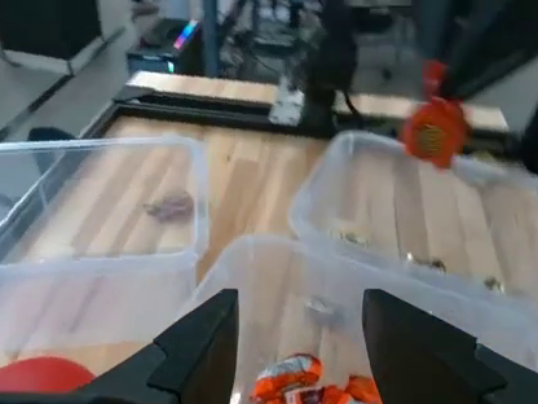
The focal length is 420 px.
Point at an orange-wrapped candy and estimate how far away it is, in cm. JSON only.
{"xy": [294, 373], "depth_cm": 40.0}
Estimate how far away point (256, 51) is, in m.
2.495
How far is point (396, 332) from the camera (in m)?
0.085
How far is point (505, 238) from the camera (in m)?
0.581
